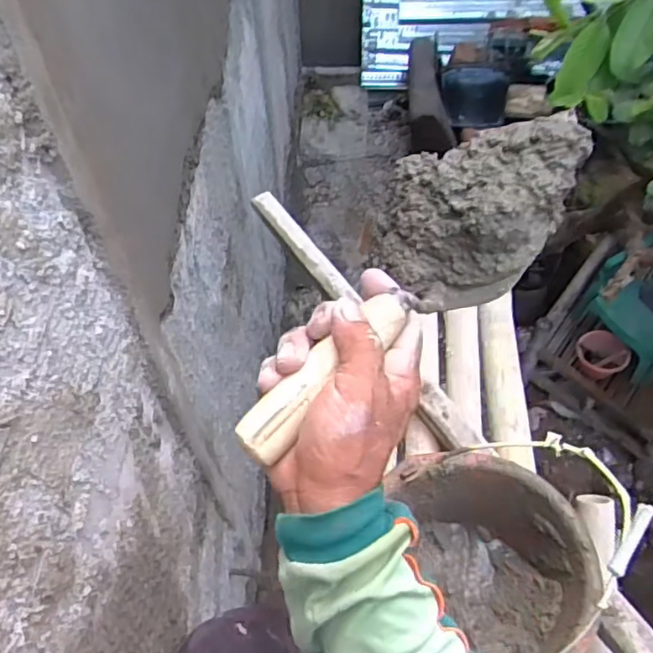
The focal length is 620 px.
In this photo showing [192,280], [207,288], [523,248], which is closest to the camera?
[523,248]

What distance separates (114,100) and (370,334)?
0.985m

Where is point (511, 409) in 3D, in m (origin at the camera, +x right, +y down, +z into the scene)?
(0.313, 0.140, 1.046)

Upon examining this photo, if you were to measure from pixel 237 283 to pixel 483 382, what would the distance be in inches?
61.64

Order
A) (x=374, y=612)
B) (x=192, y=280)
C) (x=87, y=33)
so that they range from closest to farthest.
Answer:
(x=374, y=612) → (x=87, y=33) → (x=192, y=280)

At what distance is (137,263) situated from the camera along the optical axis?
4.096 feet

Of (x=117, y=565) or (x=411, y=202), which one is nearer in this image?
(x=411, y=202)

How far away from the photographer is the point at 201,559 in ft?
5.987

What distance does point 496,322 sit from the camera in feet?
3.752

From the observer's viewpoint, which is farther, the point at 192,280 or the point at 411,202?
the point at 192,280

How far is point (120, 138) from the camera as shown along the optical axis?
115.5cm

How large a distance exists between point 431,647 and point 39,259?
781mm

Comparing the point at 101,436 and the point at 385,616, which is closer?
the point at 385,616

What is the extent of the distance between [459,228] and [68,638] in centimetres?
95.5

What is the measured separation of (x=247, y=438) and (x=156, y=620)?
1.315 metres

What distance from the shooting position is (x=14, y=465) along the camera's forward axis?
84.2 centimetres

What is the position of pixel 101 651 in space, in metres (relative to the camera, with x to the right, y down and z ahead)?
(-0.414, 0.597, 1.135)

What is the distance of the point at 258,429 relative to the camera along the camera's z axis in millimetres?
354

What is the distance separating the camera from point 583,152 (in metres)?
0.382

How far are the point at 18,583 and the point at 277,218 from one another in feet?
2.599

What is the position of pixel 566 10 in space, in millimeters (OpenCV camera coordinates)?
(416, -548, 1073)

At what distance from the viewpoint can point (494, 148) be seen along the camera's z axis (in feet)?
1.273

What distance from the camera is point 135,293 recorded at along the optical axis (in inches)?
49.41
